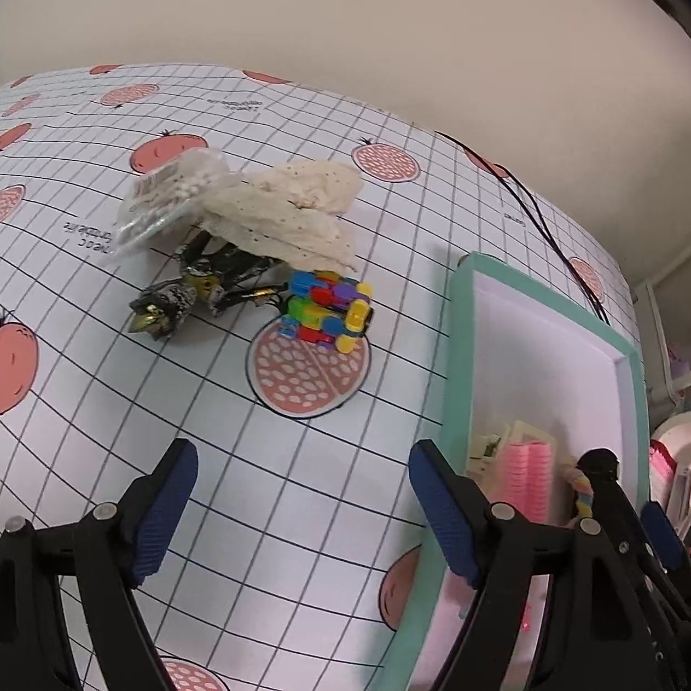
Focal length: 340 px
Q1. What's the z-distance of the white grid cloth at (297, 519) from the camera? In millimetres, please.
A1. roughly 165 mm

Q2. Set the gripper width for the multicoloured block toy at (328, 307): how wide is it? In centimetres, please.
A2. roughly 4.4 cm

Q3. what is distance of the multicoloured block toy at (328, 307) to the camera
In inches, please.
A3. roughly 6.8 in

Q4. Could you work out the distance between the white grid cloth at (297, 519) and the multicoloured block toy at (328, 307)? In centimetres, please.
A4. roughly 11.4 cm

